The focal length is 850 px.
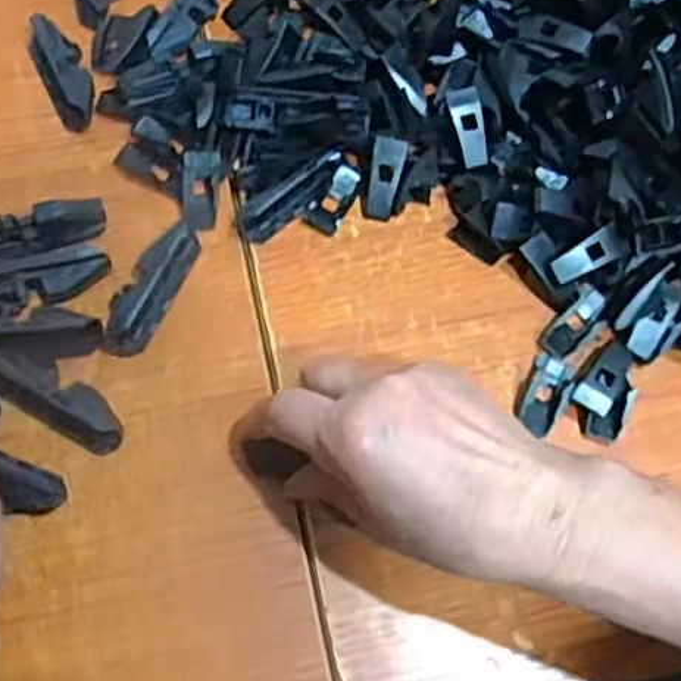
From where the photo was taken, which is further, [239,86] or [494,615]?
[239,86]

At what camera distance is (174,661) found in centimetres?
35.5

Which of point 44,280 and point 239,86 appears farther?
point 239,86

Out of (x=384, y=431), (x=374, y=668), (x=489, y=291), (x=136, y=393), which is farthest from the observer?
(x=489, y=291)

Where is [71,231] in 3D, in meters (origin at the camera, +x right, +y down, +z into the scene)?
(-0.137, -0.055, 0.428)

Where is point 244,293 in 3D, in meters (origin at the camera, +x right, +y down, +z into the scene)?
(-0.048, -0.024, 0.430)

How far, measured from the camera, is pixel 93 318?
0.40m

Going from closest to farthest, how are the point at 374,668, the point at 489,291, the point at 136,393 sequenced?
the point at 374,668
the point at 136,393
the point at 489,291

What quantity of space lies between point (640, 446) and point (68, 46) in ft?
1.22

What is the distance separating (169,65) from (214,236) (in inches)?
4.04

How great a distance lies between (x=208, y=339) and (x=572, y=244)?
190 mm

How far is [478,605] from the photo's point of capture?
0.37 m

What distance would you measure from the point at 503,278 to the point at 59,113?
0.26 meters

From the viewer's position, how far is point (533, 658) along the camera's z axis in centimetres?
36.8

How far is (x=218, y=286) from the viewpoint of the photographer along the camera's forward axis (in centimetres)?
43.0

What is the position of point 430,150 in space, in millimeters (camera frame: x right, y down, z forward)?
(47, -100, 460)

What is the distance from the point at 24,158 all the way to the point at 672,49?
1.139 feet

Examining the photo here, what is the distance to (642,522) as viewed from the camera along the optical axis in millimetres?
304

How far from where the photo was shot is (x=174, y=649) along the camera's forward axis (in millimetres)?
357

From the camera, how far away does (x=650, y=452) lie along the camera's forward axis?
41.1 cm

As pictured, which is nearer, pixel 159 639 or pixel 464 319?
pixel 159 639

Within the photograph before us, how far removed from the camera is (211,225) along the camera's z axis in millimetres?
442

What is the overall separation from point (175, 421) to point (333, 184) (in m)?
0.15
